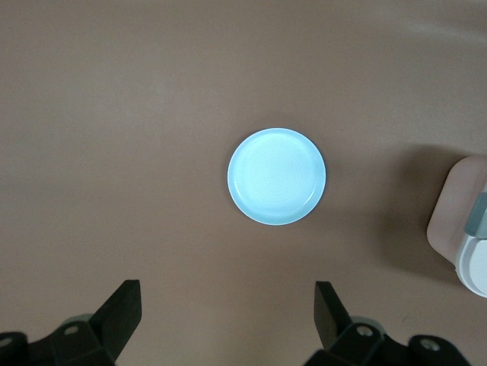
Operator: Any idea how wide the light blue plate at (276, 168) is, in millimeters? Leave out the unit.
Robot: 186
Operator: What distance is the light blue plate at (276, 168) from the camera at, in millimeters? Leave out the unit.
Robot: 571
